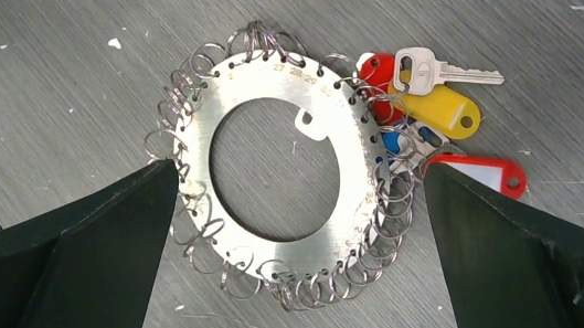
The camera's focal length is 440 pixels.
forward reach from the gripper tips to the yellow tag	6.0 centimeters
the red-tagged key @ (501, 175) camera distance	21.4 centimeters
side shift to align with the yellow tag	right: 7.2 centimeters
